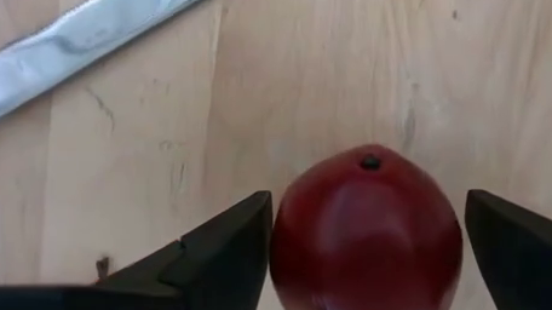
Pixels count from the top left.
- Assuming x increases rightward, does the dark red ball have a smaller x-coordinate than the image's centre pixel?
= no
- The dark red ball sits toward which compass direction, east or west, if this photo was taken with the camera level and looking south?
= west
